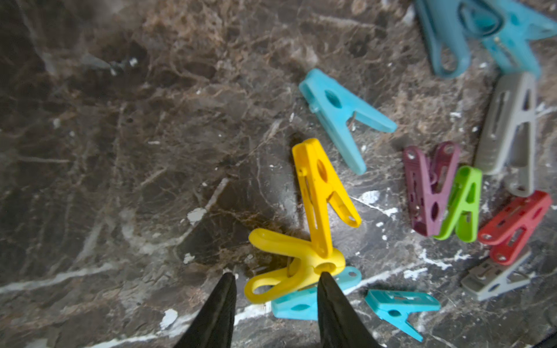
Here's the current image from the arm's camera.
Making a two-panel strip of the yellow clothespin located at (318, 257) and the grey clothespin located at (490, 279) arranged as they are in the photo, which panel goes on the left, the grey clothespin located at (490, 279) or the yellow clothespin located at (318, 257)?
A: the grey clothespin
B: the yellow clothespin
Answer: B: the yellow clothespin
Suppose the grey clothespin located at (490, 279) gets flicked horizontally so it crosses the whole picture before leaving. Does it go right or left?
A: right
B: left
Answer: B: left
